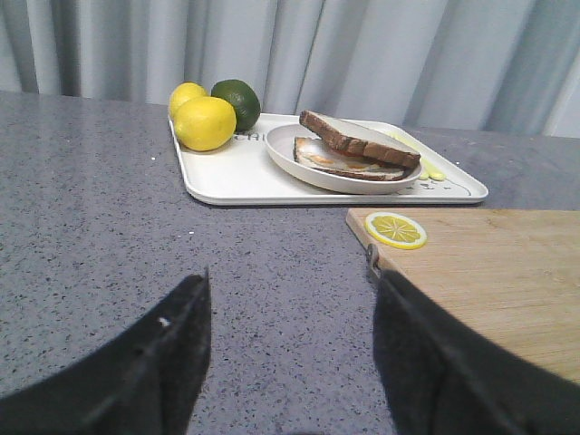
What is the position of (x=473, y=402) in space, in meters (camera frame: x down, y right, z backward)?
(0.032, 0.028, -0.070)

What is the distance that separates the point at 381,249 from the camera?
1.265 feet

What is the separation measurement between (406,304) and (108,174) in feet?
1.389

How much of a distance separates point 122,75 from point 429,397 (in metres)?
0.702

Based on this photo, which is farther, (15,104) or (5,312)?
(15,104)

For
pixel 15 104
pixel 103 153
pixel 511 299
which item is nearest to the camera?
pixel 511 299

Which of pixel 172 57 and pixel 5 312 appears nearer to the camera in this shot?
pixel 5 312

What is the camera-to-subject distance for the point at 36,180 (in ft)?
1.393

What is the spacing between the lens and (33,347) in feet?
0.856

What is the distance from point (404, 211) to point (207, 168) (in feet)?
0.731

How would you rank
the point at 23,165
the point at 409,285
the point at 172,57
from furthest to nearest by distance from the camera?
the point at 172,57 > the point at 23,165 > the point at 409,285

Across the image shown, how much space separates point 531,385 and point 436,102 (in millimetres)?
842

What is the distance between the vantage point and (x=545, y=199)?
598mm

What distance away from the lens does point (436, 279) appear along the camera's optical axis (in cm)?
36.1

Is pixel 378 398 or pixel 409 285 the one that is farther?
pixel 378 398

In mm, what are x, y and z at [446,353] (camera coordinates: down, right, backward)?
(28, 27, -79)

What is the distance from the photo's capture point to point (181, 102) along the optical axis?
0.562m

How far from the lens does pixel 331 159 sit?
514mm

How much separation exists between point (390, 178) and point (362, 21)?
356 mm

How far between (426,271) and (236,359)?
0.585 ft

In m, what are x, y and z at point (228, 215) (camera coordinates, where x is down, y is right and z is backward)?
(0.017, -0.059, -0.424)

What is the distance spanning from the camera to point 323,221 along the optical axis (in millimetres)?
447

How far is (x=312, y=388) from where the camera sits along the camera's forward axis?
0.870 feet
